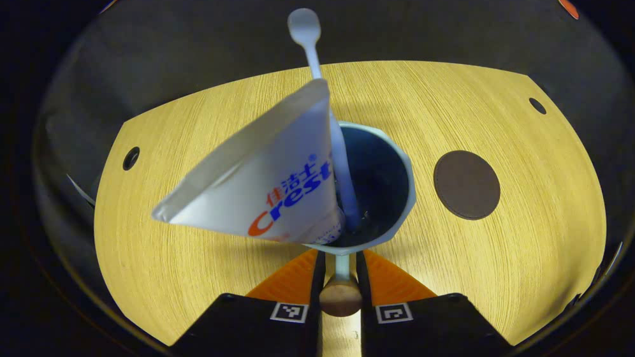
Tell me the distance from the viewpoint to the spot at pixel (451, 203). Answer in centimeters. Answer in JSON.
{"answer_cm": 24.1}
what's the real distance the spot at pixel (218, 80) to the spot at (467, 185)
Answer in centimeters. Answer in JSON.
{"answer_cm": 53.6}
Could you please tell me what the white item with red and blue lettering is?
A tube of Crest toothpaste
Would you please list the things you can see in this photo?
A toothpaste tube, a cup, a white-handled utensil, a wood-grain table, a dark round spot and gripper fingers
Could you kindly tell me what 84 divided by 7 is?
12
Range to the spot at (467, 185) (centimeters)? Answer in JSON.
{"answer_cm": 24.7}
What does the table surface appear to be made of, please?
Wood, or a wood-effect laminate
